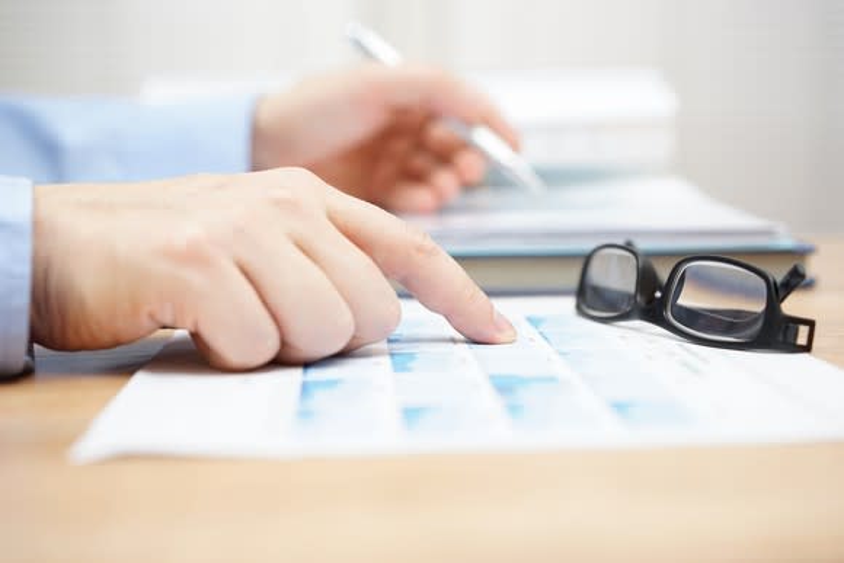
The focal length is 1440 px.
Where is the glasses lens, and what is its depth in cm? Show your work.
Pixel: (718, 301)
Edges: (671, 293), (764, 310)
Size in the image = √((764 - 671)² + (310 - 293)²) = 95 px
True size ≈ 5.0 cm
Depth = focal length · true size / size in the image = 1440 · 5.0 / 95 = 75.8 cm
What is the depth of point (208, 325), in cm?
66.2
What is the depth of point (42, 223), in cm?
68.4
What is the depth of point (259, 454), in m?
0.57
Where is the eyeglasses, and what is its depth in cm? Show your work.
Pixel: (694, 298)
Edges: (581, 278), (814, 322)
Size in the image = √((814 - 581)² + (322 - 278)²) = 237 px
True size ≈ 12.6 cm
Depth = focal length · true size / size in the image = 1440 · 12.6 / 237 = 76.6 cm
